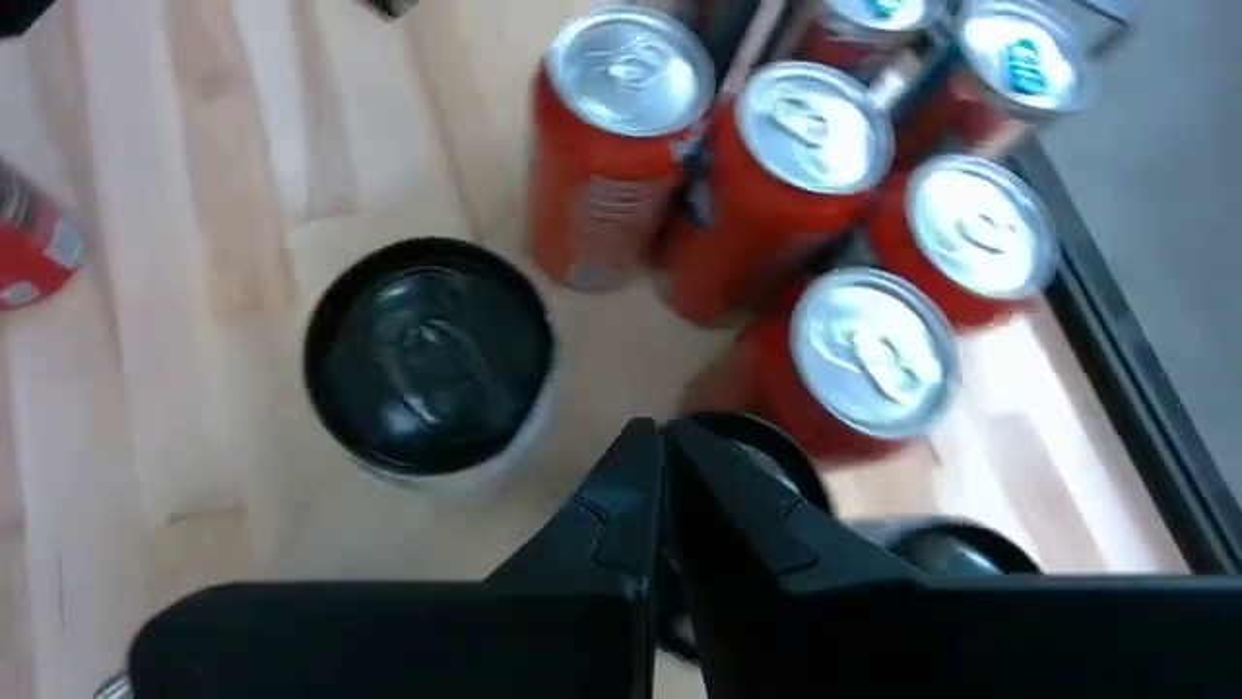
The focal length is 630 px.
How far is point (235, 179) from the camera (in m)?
0.351
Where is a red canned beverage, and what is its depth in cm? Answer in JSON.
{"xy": [963, 232], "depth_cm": 21.5}
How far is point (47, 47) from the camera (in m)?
0.356
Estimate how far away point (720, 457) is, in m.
0.087
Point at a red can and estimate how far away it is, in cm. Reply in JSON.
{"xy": [1012, 84], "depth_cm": 22.5}
